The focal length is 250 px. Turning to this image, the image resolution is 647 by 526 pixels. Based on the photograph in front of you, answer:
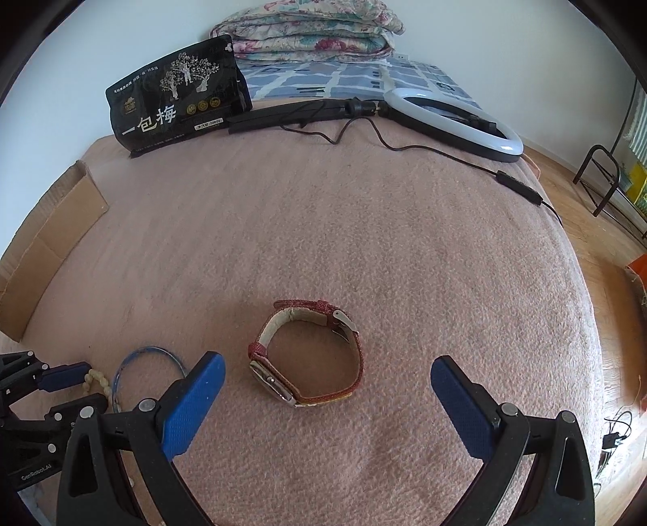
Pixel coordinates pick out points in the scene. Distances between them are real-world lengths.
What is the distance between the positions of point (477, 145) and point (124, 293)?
1.396 ft

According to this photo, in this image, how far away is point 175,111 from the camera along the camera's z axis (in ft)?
0.850

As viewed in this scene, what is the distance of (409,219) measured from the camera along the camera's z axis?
0.192 meters

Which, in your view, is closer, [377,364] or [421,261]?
[377,364]

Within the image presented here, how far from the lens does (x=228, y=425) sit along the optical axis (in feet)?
0.376

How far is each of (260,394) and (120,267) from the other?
17.8cm

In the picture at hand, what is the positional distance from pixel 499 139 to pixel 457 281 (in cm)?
26.1

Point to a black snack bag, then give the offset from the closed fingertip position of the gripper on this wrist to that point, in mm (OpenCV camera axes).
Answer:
(177,96), offset (-221, -310, 115)

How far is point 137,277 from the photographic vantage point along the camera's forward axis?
0.546 ft

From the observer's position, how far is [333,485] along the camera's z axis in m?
0.098

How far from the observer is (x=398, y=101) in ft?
0.944

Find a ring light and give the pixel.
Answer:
[457, 117]

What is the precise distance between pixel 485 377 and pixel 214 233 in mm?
224

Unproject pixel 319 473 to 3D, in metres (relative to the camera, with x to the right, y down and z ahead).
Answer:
(-0.003, 0.101, 0.102)

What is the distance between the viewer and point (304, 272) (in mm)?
165

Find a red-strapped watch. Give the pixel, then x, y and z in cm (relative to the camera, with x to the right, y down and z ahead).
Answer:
(356, 359), at (1.6, 4.1, 12.5)

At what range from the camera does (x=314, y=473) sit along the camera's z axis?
102 mm

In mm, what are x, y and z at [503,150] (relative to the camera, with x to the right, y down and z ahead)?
(247, -182, 244)

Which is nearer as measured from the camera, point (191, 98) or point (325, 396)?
point (325, 396)

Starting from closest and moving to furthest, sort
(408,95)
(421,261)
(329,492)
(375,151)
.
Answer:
1. (329,492)
2. (421,261)
3. (375,151)
4. (408,95)
